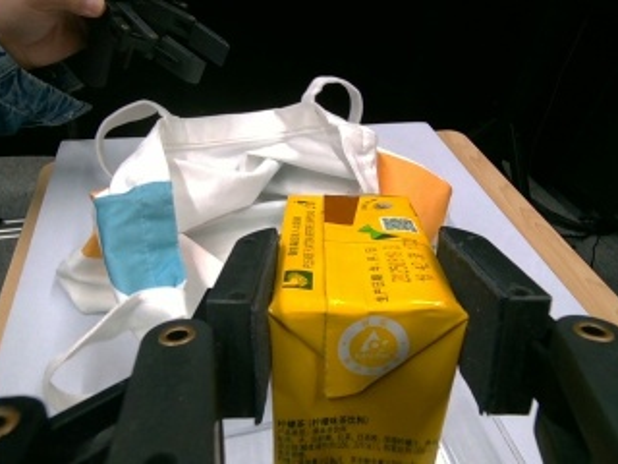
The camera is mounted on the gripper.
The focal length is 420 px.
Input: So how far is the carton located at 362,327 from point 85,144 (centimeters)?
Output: It's about 54.6 cm.
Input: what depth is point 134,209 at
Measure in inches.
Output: The camera is 11.9 in from point 134,209.
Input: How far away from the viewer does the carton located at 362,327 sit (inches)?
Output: Its depth is about 2.8 in.
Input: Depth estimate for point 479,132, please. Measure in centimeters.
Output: Roughly 151.7 cm from the viewpoint.
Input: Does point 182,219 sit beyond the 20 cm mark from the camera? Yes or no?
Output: Yes
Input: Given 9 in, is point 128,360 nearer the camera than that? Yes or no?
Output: No
